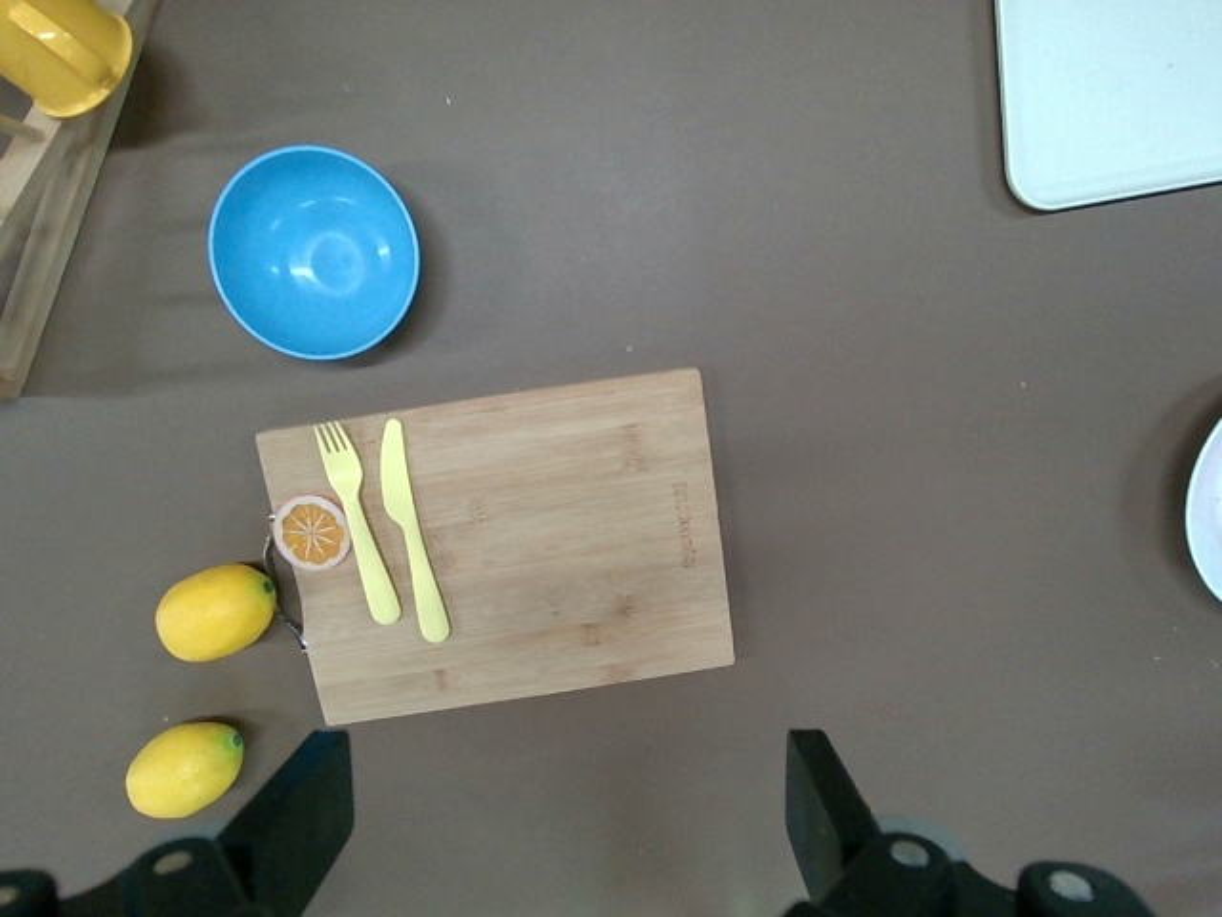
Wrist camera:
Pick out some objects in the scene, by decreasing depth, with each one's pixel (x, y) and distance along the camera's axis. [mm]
- yellow knife: [434, 621], 565 mm
- wooden cutting board: [573, 535], 563 mm
- orange slice: [310, 532], 549 mm
- yellow lemon: [186, 768], 544 mm
- yellow fork: [342, 465], 540 mm
- white plate: [1102, 100], 535 mm
- yellow lemon: [212, 614], 520 mm
- blue bowl: [314, 253], 518 mm
- wooden rack: [50, 169], 474 mm

